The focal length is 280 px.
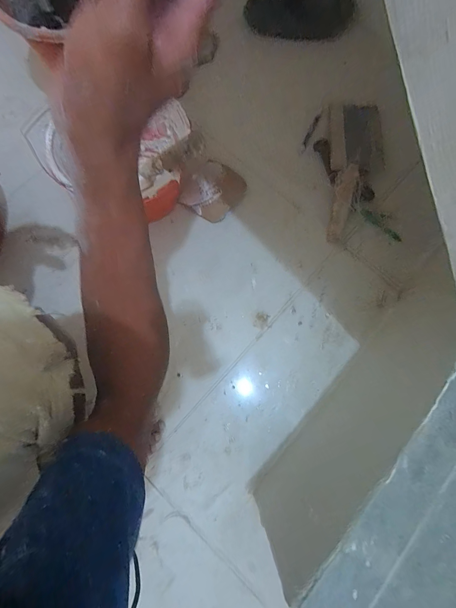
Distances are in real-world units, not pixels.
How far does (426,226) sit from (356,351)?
316 millimetres

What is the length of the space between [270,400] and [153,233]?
413mm

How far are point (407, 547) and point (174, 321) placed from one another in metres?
0.451

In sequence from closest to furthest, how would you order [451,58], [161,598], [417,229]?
[451,58]
[161,598]
[417,229]

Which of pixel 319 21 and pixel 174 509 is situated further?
pixel 319 21

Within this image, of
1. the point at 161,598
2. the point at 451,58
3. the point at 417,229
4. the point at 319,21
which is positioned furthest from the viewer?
the point at 319,21

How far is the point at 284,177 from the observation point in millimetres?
630

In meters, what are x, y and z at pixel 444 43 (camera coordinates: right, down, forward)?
(0.120, -0.145, 0.152)

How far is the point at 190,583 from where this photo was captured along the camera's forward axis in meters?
0.482

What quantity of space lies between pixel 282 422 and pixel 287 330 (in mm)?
175

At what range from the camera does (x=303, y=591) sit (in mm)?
265

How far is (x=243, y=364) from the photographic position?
551 mm

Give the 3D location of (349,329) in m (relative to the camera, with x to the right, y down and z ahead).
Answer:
(0.248, 0.051, 0.572)

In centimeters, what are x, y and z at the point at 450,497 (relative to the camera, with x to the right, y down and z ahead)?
(22.3, 19.3, 28.4)

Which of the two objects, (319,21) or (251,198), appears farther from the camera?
(319,21)

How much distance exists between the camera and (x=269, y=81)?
64.5 centimetres

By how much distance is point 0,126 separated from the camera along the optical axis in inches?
24.85

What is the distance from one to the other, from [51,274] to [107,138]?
0.517 meters

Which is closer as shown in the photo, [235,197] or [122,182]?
[122,182]

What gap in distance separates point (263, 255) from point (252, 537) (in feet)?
1.701

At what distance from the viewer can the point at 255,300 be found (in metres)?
0.586

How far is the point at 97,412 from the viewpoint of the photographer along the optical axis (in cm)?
25.9

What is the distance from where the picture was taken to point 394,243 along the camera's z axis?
1.992 ft
